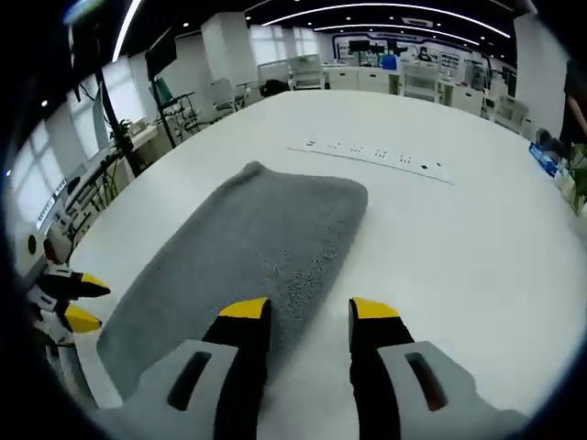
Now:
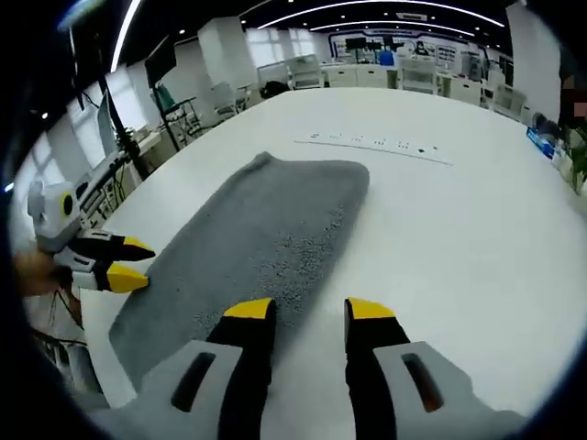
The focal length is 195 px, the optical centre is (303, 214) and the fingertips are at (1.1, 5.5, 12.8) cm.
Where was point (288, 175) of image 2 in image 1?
[280, 189]
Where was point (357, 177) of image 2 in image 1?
[354, 196]
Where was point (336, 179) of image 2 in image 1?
[331, 196]
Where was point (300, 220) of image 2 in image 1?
[294, 236]
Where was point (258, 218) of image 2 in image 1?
[249, 232]
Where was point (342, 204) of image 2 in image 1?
[339, 223]
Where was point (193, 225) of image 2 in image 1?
[182, 233]
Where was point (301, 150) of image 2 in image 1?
[296, 159]
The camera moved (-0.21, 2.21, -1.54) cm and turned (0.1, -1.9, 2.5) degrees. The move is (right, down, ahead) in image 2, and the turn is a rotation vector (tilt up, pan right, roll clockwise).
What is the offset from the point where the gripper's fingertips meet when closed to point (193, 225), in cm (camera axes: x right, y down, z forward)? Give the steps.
Same point in image 1: (182, 233)
Lens distortion: too large to triangulate
Estimated depth ≈ 21.3 cm
Right of the camera ≈ -13.7 cm
Down from the camera ≈ 1.4 cm
From the fingertips = (right, down, depth) − fingertips = (-13.7, 1.4, 21.3) − (1.1, 5.5, 12.8) = (-14.8, -4.1, 8.5) cm
Between the fingers? no
